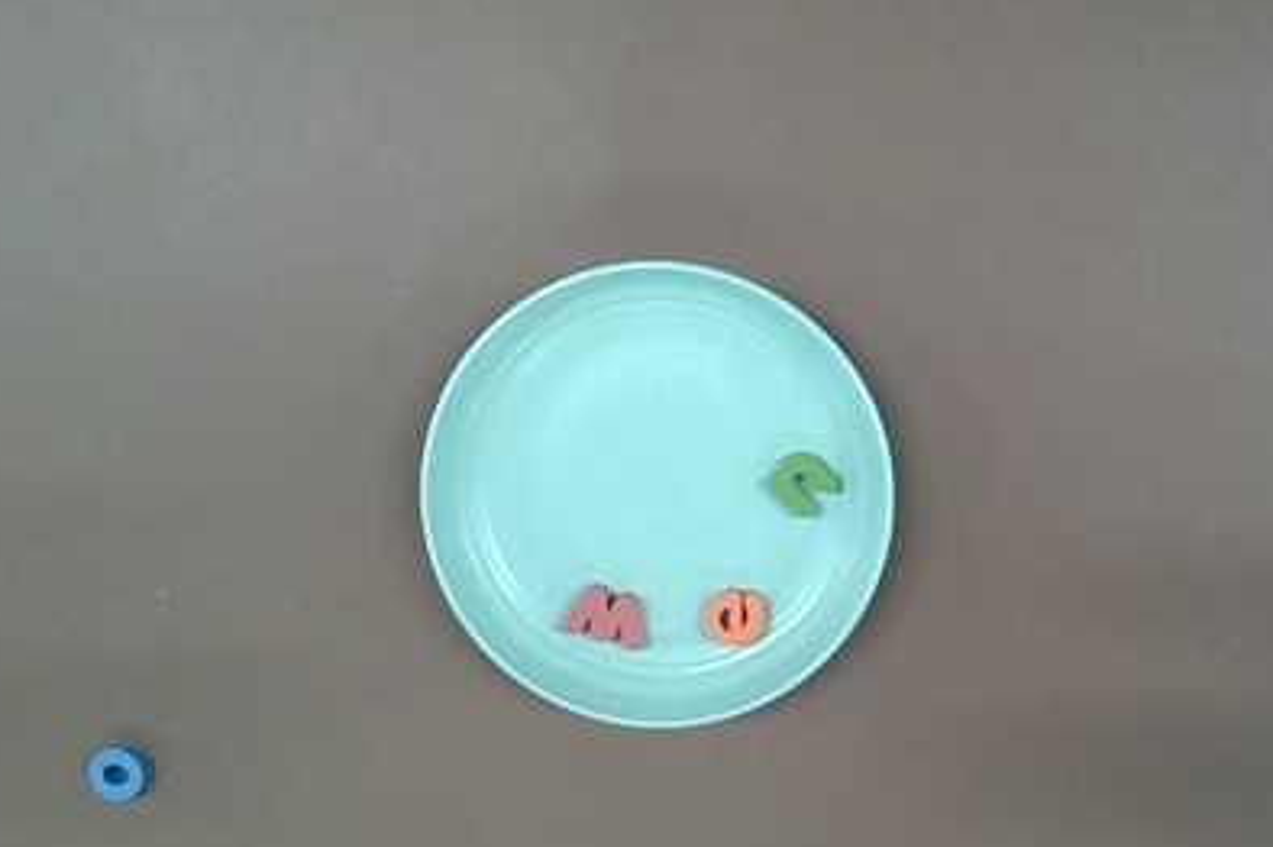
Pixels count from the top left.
Edge to edge, how wide is the blue plate at (x=615, y=425)? Report lengths in centimetres. Reply in plain English. -> The blue plate at (x=615, y=425) measures 19.8 cm across.
